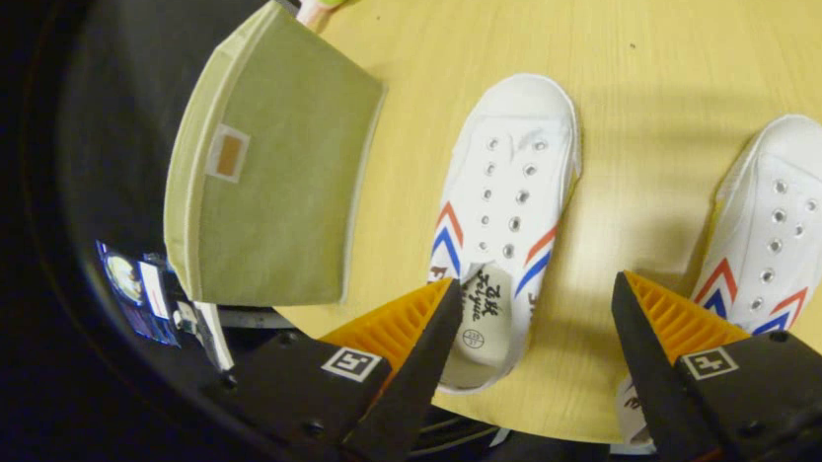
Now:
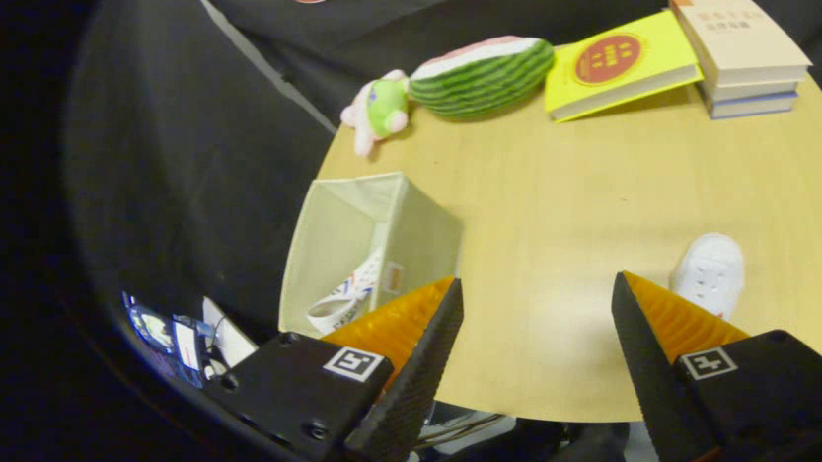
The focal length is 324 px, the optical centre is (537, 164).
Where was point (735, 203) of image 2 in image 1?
[809, 83]
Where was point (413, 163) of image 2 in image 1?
[355, 24]
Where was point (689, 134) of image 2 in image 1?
out of view
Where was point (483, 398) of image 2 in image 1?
hidden
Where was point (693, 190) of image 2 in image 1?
[745, 50]
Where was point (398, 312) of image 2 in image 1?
on the gripper
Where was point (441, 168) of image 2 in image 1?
[383, 29]
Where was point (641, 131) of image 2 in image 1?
out of view
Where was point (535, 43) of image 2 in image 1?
out of view
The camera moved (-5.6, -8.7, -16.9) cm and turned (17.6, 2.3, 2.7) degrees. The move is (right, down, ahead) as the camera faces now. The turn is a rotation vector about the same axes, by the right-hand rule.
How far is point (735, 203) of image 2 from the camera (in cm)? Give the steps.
Match in image 1: (809, 83)
Lens distortion: too large to triangulate
Depth by eye ≈ 38.3 cm
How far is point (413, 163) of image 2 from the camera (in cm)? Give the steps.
Match in image 1: (355, 24)
Lens distortion: too large to triangulate
Depth by eye ≈ 60.1 cm
